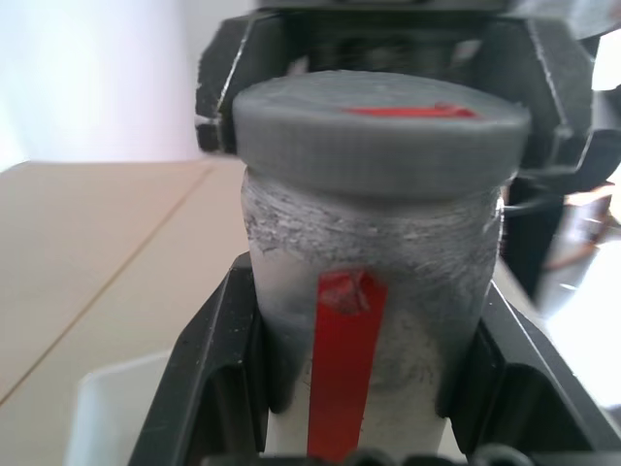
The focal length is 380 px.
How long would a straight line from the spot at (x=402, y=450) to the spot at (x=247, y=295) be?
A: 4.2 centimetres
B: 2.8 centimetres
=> A
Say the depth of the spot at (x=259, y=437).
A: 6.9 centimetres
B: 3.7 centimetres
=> A
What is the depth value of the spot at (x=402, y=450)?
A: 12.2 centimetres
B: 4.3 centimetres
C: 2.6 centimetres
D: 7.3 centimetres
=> D
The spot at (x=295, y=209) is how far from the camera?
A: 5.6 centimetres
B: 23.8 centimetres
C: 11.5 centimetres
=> A
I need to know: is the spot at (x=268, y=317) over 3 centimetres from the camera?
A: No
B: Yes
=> B
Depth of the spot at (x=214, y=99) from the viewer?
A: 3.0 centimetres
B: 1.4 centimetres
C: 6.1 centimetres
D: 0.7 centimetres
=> C
